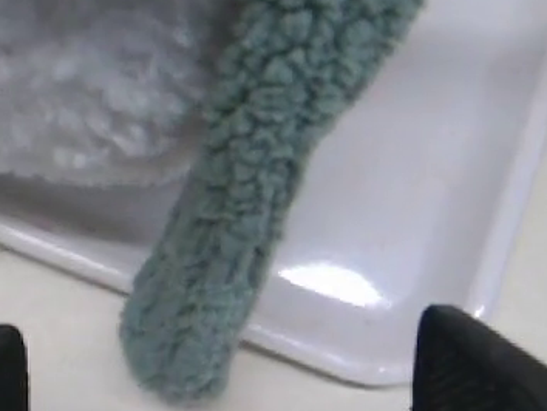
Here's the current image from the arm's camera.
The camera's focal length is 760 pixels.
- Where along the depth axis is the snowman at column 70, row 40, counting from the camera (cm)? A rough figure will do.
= 15
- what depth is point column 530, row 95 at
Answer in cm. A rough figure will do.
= 25
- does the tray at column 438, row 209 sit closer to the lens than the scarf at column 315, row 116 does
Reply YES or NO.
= NO
